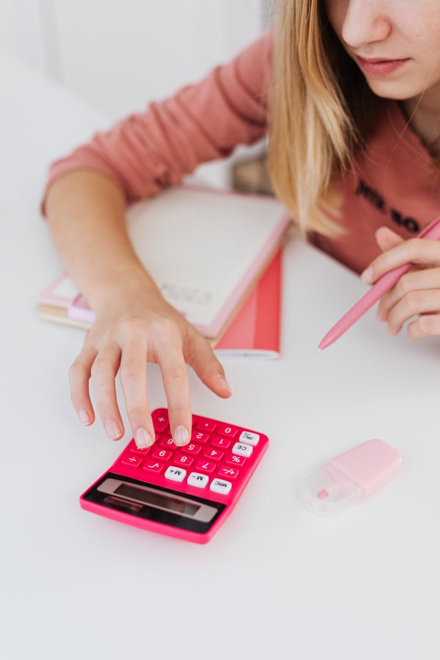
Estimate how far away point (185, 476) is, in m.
0.43
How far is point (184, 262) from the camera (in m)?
0.70
